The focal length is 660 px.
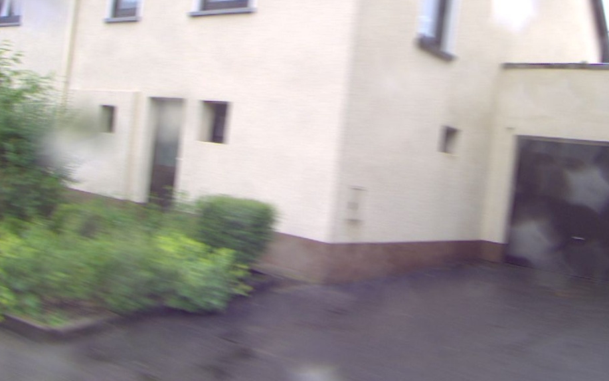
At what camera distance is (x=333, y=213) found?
782 cm

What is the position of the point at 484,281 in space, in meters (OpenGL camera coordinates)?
(2.63, -1.28, -9.50)

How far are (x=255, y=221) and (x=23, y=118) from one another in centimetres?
281

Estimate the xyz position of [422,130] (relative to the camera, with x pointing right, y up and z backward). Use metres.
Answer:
(1.68, 0.82, -9.25)

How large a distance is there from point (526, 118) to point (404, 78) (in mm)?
3455

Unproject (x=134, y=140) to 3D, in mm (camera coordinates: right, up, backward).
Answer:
(-2622, 741, -10218)

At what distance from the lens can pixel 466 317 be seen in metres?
7.17

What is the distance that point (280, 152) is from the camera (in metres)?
8.33

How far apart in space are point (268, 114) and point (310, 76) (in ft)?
2.60

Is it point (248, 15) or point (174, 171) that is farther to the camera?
point (174, 171)

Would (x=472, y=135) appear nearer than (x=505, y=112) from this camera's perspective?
Yes

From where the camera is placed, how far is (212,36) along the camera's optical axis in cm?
922

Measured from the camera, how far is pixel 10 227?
6873 mm

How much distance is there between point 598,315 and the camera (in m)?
7.84

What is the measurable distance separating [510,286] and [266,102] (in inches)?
169

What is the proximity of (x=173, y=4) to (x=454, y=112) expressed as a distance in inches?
178

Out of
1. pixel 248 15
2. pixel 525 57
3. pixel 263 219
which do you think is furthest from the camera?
pixel 525 57

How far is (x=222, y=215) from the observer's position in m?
6.66

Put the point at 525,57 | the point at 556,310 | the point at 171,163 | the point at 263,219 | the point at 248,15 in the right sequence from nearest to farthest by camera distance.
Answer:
the point at 263,219 < the point at 556,310 < the point at 248,15 < the point at 171,163 < the point at 525,57

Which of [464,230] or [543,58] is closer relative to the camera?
[464,230]

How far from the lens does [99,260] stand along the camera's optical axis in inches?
217

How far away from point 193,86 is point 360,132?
2.77 m

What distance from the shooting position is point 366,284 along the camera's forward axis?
27.2 ft
